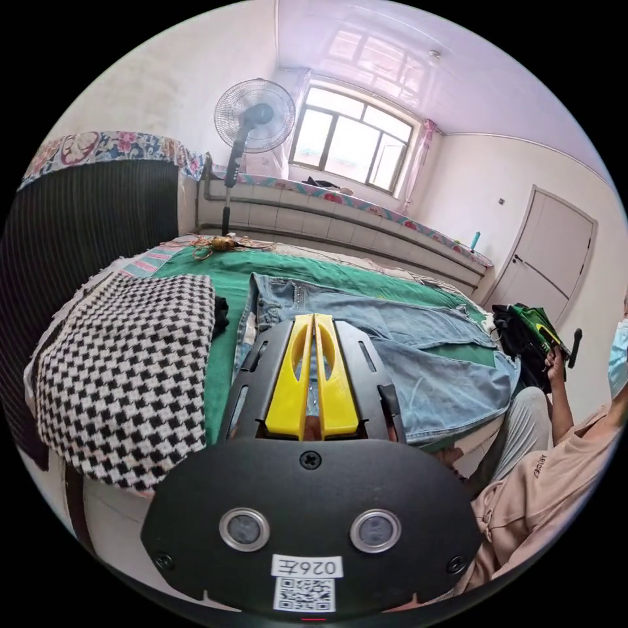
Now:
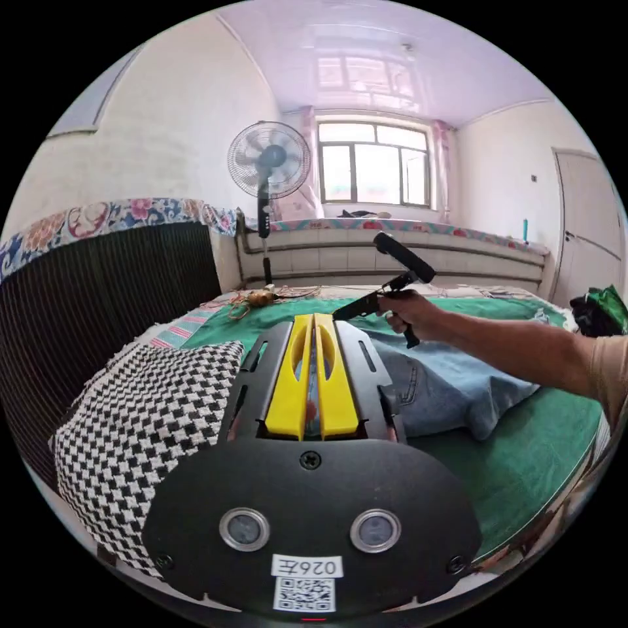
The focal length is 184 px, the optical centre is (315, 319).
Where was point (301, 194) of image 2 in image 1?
[273, 152]
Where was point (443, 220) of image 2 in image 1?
[401, 209]
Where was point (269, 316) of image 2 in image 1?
[230, 261]
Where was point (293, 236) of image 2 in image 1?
[256, 191]
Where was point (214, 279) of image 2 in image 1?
[174, 220]
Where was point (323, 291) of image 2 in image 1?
[278, 247]
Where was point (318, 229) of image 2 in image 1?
[282, 190]
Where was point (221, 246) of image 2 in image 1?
[185, 189]
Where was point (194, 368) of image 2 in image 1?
[179, 291]
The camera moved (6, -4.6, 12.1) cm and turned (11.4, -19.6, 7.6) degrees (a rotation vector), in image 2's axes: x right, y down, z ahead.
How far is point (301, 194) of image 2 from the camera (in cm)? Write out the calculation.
Same point in image 1: (273, 152)
Lens distortion: too large to triangulate
Estimated depth ≈ 216.4 cm
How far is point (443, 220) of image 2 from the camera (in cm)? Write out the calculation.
Same point in image 1: (401, 209)
Lens distortion: too large to triangulate
Estimated depth ≈ 285.1 cm
